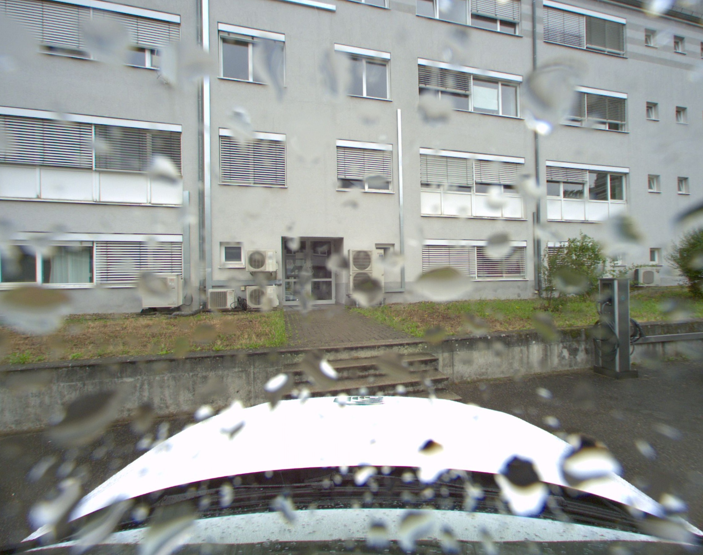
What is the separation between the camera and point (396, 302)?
389 inches

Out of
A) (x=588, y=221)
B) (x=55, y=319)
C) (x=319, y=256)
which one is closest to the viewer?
(x=55, y=319)

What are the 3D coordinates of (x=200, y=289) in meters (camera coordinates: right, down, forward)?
(-4.21, 0.35, 8.54)

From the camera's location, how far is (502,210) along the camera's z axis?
11200mm

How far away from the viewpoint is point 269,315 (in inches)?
278

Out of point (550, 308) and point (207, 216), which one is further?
point (207, 216)

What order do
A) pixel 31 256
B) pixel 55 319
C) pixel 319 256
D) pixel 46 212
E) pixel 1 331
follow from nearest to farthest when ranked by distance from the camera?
pixel 1 331, pixel 55 319, pixel 46 212, pixel 31 256, pixel 319 256

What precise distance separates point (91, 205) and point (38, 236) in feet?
4.72

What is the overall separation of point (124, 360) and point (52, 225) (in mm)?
7064

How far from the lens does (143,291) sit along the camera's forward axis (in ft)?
26.0

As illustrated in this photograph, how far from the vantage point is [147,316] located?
24.6 feet

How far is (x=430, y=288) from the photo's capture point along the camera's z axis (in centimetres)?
1029

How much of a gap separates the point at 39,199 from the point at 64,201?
1.73 ft

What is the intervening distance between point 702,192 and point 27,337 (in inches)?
901

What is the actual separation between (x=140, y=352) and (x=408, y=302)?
745cm

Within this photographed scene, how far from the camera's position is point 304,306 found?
10361 mm

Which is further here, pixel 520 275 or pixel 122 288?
pixel 520 275

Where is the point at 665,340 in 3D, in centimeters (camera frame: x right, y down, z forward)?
(557, 111, 533)

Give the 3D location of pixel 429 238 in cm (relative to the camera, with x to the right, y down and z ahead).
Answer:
(266, -130, 1029)

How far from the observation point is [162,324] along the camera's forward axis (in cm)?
631

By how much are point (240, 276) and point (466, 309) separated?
20.6 feet

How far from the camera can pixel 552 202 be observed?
1171cm

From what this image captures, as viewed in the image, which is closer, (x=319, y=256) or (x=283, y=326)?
(x=283, y=326)
